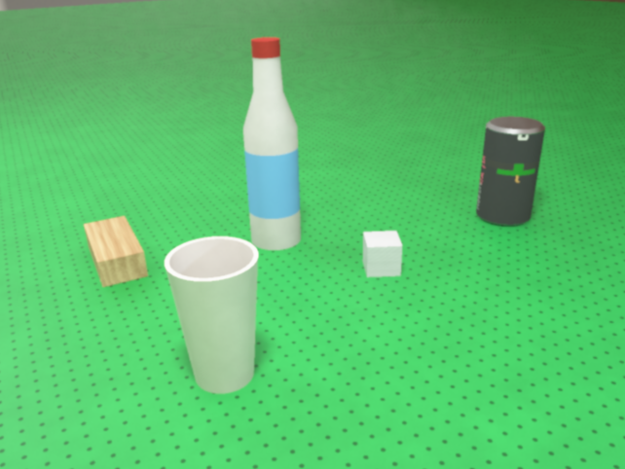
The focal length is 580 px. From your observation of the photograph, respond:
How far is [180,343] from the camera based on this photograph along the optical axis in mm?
514

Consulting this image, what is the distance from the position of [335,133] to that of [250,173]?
485 mm

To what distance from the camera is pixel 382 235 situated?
621 mm

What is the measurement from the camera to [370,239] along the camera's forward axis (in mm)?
613

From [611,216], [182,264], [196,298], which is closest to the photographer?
[196,298]

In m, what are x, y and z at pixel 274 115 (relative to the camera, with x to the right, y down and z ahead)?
(-0.041, -0.126, 0.612)

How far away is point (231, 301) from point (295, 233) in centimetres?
27.4

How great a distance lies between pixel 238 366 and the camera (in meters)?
0.446

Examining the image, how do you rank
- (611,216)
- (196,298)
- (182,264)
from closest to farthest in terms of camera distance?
(196,298) → (182,264) → (611,216)

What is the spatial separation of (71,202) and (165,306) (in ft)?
1.118

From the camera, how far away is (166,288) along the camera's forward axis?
1.970 ft

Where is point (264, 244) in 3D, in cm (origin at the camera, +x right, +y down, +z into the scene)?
(-5.7, 1.2, 67.4)

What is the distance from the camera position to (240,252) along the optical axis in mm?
454

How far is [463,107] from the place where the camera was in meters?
1.254

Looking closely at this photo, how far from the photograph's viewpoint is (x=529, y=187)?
0.695 metres

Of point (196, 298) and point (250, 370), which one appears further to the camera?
point (250, 370)

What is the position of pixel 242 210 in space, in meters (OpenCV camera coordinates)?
(-0.095, -0.032, 0.780)

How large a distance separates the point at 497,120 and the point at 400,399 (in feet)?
1.310

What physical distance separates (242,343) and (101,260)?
0.768 ft

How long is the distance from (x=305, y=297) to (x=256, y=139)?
177mm

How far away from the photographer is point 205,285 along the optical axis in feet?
1.309

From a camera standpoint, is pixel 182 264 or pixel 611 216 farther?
pixel 611 216
